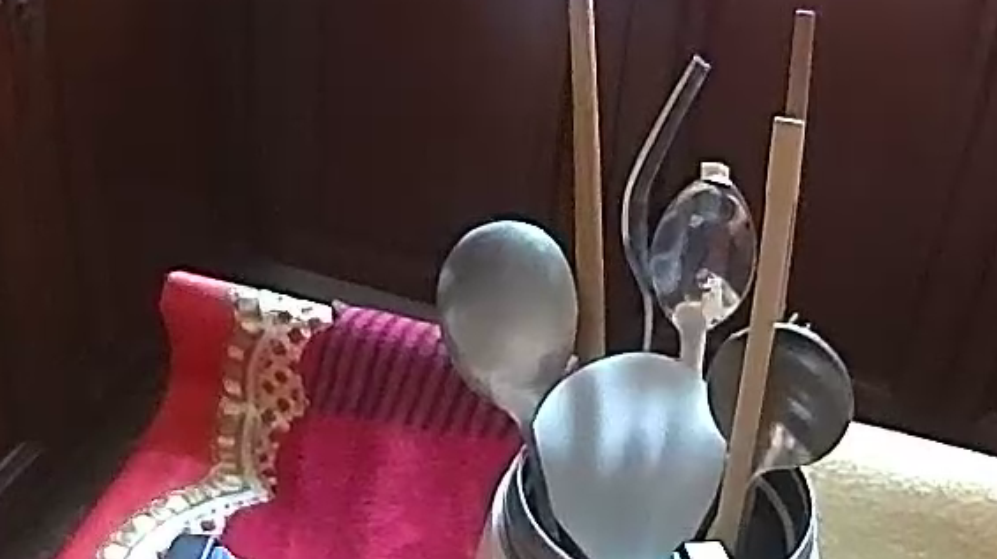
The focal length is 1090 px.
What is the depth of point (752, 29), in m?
0.978
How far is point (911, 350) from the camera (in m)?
1.086
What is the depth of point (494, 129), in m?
1.142
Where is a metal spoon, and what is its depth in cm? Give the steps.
Location: (509, 309)
Endpoints: (464, 379), (555, 240)
Apparent size = √((555 - 464)² + (379 - 240)²) = 166 px
True size ≈ 4.4 cm
Distance from the camera = focal length · true size / apparent size = 1090 · 4.4 / 166 = 28.9 cm
